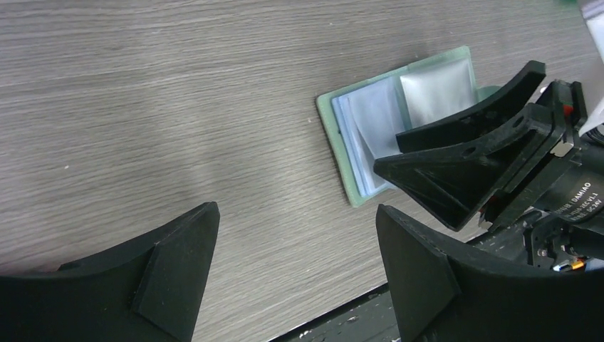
how far behind the surface at (201, 127), depth-wise, is the surface at (360, 38)?
Approximately 2.0 inches.
How far back from the lens is the surface at (424, 192)?
Approximately 9.4 inches.
The surface at (461, 63) or the surface at (553, 282): which one is nearer the camera?
The surface at (553, 282).
In terms of distance to the camera, which is greater: the surface at (40, 231) or the surface at (308, 92)?
The surface at (308, 92).
